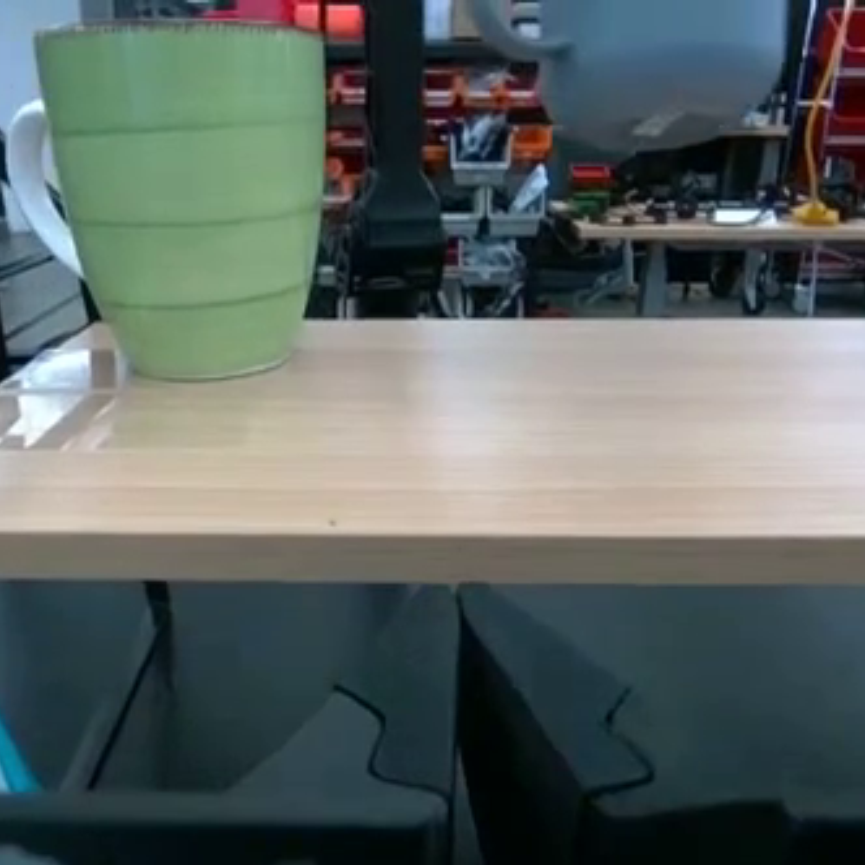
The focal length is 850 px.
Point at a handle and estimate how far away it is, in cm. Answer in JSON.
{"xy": [27, 139], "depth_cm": 29.5}
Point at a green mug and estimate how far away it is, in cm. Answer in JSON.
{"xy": [183, 100], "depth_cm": 23.8}
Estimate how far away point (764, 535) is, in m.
0.181
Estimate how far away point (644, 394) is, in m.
0.267
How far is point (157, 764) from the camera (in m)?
0.339
